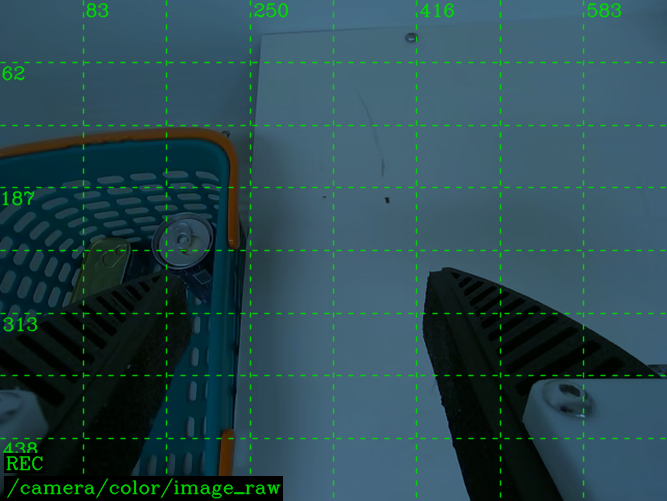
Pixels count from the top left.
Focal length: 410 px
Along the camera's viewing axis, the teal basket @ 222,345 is 10.5 in out.
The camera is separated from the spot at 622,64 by 16.6 in.
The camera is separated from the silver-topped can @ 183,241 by 13.9 in.
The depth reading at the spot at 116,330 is 3.6 in.
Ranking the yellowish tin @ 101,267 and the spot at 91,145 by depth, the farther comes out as the yellowish tin @ 101,267.
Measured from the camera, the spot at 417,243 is 14.0 in away.
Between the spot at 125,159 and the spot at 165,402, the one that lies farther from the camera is the spot at 165,402.
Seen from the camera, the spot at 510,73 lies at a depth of 16.6 in.
